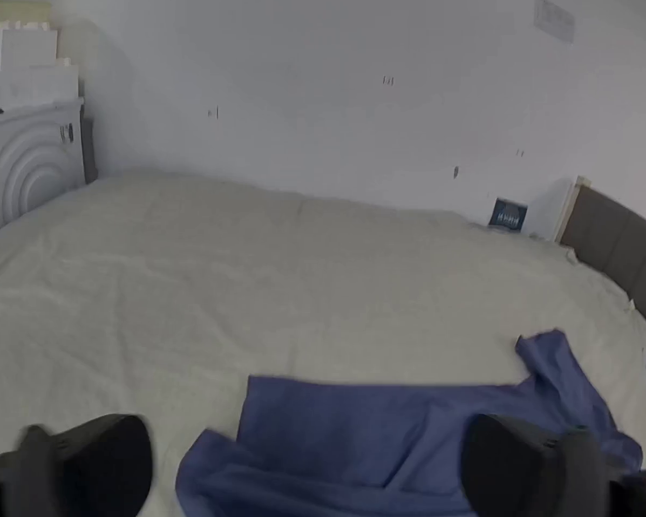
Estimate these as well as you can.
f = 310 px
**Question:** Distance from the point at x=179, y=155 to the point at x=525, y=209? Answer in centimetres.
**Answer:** approx 153.7 centimetres

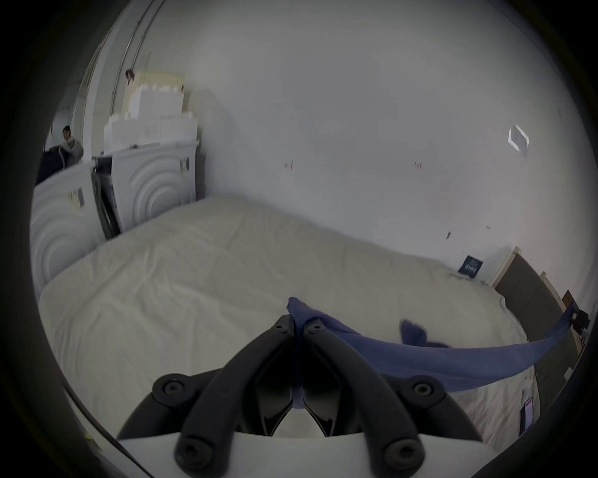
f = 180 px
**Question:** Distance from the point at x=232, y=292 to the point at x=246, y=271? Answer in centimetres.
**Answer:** approx 9.4 centimetres

